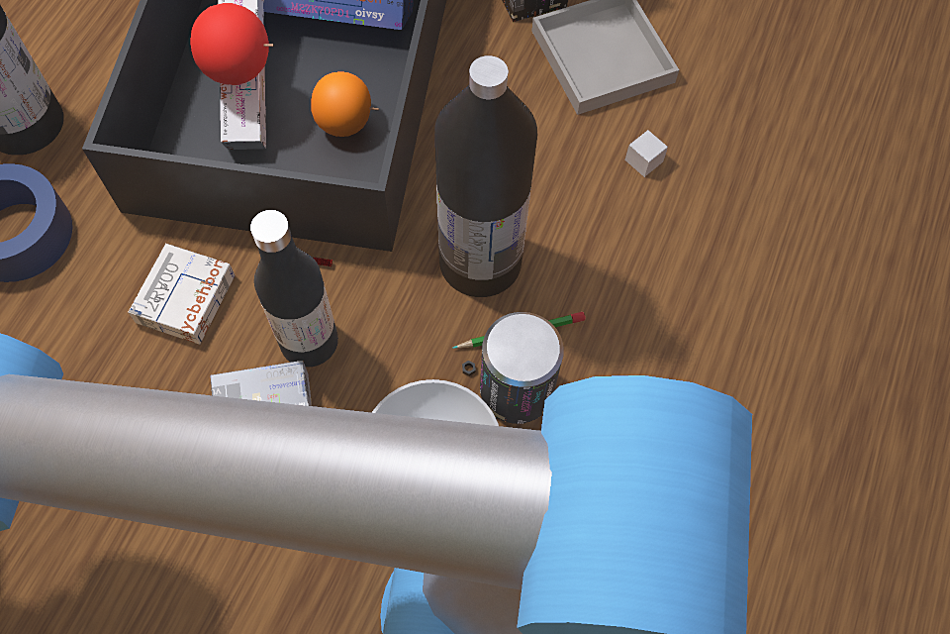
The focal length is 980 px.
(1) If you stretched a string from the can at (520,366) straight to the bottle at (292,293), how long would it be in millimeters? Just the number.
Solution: 211
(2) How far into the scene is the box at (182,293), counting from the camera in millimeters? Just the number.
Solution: 990
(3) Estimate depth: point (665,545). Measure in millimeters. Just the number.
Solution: 436
